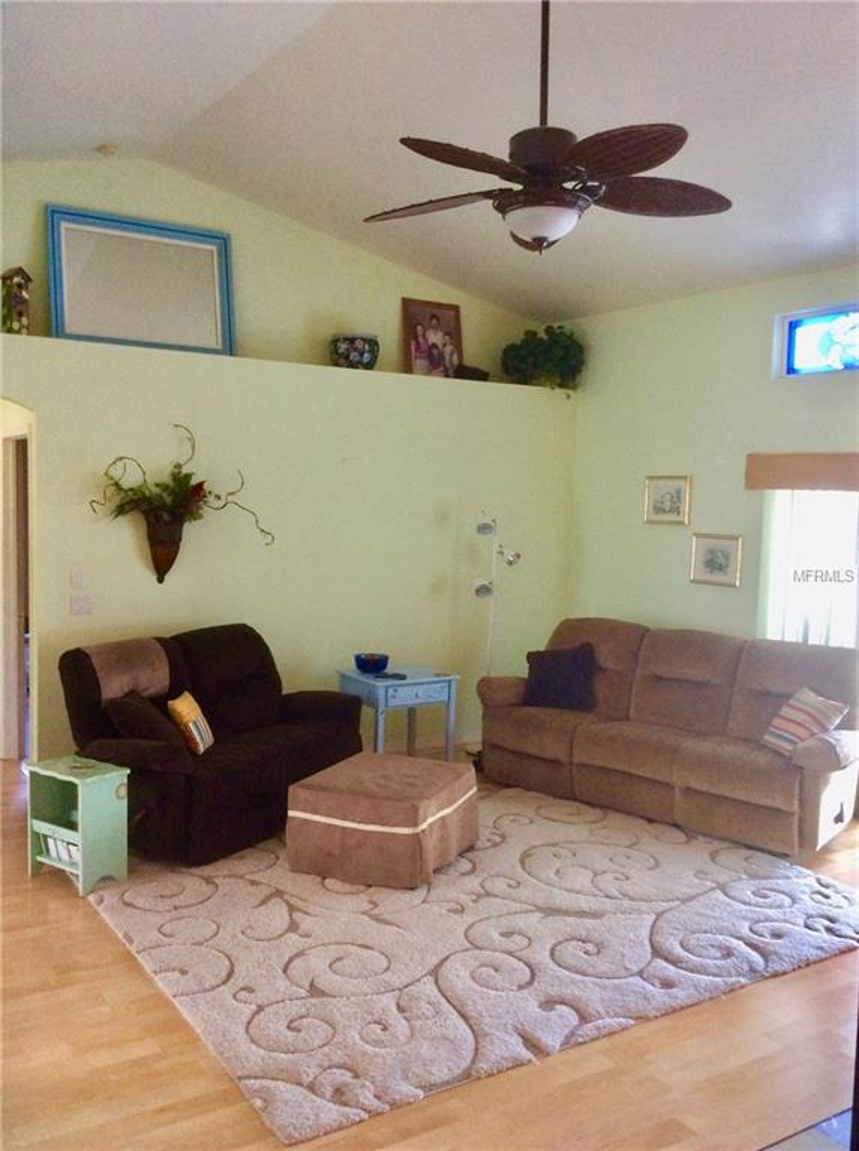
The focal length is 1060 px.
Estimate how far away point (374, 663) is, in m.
6.75
